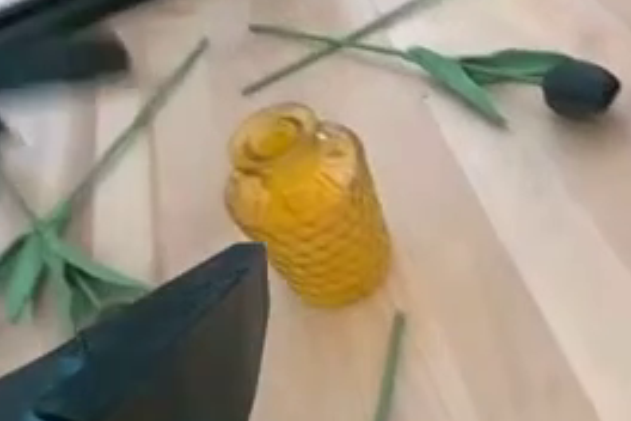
Which way should the camera turn, right or left, for the green leaf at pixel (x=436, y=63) to still be visible after whatever is at the centre of the current view has left the frame?
right
If each half of the frame held a separate inventory, which half's inventory, right or left, would be missing the green leaf?
left
With only the camera's flash lighting them and equally reflective surfaces, which should I tell someone will look dimmer, the green leaf or the yellow ribbed vase?
the green leaf
If you rotated this photo by 180 degrees, would the green leaf be the higher of the two, compared with the yellow ribbed vase?
no
If they were exactly equal in size, which would fill more of the frame: the green leaf or the yellow ribbed vase?
the yellow ribbed vase
